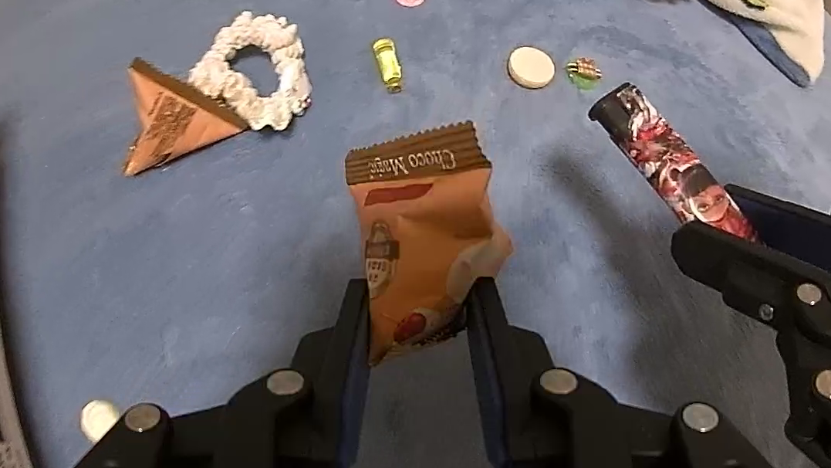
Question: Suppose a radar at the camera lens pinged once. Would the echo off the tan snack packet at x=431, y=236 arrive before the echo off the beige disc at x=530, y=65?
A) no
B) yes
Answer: B

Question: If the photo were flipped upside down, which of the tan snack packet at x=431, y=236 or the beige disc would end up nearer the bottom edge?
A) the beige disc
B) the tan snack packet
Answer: A

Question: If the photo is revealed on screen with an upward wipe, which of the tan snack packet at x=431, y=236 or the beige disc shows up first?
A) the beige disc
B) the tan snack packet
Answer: B

